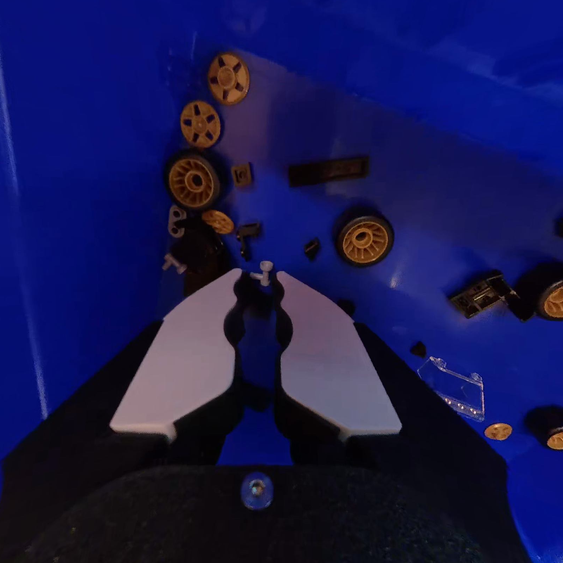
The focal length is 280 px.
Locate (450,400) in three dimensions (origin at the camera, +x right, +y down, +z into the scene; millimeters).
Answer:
(89, 63, 154)

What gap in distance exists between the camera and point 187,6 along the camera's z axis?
83mm

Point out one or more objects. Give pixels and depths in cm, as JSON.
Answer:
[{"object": "blue bin", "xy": [71, 140], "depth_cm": 6.5}]

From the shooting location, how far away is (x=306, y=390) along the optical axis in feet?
0.232

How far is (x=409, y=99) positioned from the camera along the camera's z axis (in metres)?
0.099

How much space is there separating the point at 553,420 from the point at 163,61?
258mm

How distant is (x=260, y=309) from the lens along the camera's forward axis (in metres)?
0.154

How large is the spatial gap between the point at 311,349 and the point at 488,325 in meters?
0.121

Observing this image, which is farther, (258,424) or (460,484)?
(258,424)

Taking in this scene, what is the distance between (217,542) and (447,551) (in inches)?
1.37

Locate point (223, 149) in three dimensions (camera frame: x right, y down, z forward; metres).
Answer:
(-0.025, -0.054, 0.120)

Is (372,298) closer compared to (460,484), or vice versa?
(460,484)

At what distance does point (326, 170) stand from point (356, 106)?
0.95 inches

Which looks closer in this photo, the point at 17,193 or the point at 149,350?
the point at 17,193

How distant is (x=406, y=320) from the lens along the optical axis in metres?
0.155

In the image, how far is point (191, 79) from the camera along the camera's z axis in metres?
0.108

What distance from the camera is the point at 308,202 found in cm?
12.9

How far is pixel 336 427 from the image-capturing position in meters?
0.063
